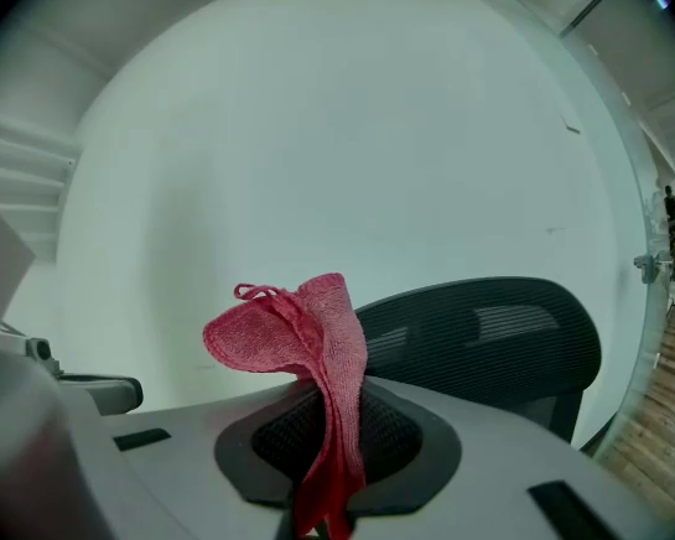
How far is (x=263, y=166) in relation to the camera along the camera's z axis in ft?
0.997

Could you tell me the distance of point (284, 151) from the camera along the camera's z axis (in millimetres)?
300

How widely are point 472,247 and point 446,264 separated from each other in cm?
5.8

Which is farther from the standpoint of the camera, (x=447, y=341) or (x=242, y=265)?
(x=242, y=265)

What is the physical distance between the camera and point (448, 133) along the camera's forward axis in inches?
10.67

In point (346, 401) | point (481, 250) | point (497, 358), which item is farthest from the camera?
point (481, 250)

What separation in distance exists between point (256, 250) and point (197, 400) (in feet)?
1.287

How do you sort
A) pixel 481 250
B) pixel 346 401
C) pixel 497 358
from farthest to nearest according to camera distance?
1. pixel 481 250
2. pixel 497 358
3. pixel 346 401

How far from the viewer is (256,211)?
1.004 feet

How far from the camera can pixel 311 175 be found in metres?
0.296

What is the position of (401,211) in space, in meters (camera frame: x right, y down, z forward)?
(0.101, -0.094, 0.282)

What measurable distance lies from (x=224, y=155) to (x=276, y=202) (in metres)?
0.162

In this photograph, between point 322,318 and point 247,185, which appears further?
point 247,185

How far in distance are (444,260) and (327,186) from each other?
223mm

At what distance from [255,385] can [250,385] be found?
1.2 cm

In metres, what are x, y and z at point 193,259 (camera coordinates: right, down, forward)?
(-0.280, -0.024, 0.319)

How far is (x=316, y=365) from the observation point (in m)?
0.086

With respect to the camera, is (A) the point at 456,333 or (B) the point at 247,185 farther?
(B) the point at 247,185

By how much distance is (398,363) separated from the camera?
162 mm

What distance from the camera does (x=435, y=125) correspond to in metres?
0.273

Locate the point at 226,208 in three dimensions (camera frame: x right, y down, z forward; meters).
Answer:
(-0.203, -0.114, 0.311)

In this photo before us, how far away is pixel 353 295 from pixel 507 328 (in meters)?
0.209

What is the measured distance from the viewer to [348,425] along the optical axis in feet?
0.256
